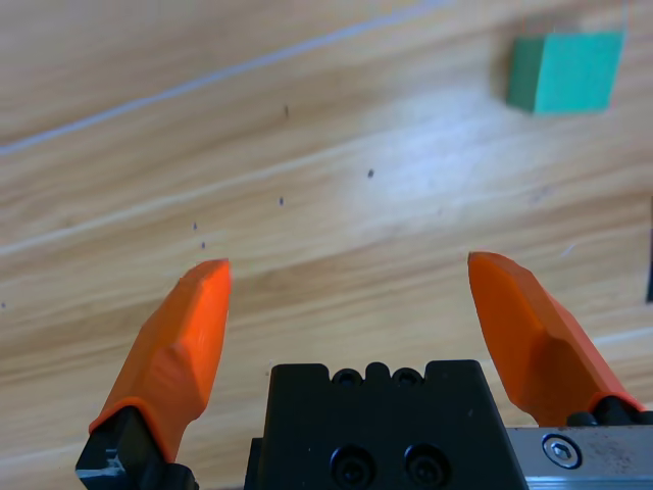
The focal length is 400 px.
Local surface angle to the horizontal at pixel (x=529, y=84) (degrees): 90
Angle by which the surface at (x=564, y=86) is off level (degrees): 1
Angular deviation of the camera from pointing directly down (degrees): 26
